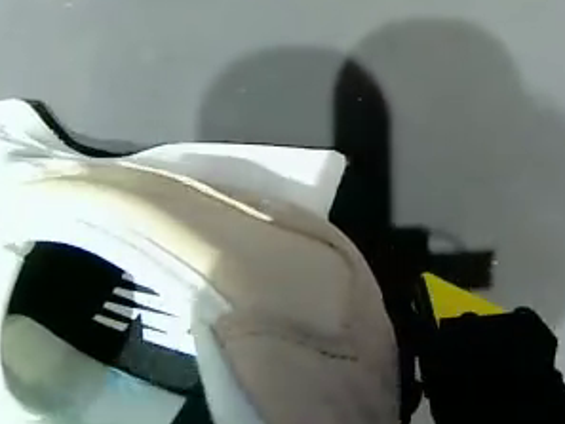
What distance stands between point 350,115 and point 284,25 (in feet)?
0.139

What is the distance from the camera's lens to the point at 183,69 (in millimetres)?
152

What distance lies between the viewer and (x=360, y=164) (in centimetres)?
14.5

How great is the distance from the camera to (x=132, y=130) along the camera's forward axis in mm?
163

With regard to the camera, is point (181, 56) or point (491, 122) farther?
point (181, 56)

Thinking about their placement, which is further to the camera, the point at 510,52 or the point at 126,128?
the point at 126,128

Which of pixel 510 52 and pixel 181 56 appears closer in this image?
pixel 510 52

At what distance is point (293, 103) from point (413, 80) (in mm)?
45

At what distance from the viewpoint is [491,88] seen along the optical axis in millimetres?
127

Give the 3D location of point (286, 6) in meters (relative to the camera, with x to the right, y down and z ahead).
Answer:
(-0.002, -0.076, 0.138)

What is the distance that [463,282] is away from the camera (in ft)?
0.479

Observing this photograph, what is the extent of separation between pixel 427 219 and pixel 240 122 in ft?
0.260

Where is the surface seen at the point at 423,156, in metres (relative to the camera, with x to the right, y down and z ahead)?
(0.051, -0.020, 0.139)

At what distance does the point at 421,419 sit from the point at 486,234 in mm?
95

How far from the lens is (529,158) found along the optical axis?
0.130 meters

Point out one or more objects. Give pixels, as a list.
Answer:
- white shoe (143, 305)

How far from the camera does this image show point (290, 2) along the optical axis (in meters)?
0.137

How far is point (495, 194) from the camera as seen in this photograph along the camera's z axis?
0.136 meters
